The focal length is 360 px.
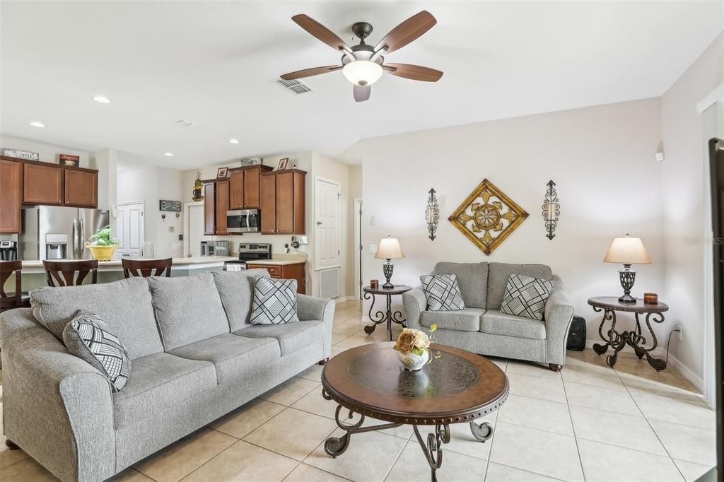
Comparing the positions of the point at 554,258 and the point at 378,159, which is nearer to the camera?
the point at 554,258

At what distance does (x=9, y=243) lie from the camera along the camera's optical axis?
489 centimetres

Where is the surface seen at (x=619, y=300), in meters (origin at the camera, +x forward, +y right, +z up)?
(3.42, 2.47, -0.57)

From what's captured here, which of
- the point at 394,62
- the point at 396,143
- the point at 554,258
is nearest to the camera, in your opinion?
the point at 394,62

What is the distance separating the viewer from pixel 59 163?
541cm

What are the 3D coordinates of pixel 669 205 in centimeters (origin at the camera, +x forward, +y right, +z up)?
(346, 299, 35)

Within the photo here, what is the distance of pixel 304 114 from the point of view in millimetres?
4152

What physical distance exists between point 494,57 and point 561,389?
8.93 feet

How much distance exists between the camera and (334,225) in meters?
6.47

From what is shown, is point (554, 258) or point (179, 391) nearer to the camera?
point (179, 391)

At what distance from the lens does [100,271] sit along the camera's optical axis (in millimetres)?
3836

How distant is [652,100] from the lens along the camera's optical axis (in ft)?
12.0

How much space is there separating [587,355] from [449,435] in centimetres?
255

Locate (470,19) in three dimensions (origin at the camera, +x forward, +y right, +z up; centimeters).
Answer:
(237, 72, 147)

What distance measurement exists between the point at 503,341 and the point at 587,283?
4.27 ft

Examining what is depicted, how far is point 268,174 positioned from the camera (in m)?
5.98

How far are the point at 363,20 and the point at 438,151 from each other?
2.50 m

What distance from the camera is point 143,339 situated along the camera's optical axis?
2.37 m

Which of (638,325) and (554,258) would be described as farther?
(554,258)

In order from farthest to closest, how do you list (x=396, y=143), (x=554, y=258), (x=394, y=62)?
(x=396, y=143) → (x=554, y=258) → (x=394, y=62)

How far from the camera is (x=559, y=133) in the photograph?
404cm

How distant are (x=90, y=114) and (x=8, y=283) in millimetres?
1988

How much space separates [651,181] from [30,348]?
5160mm
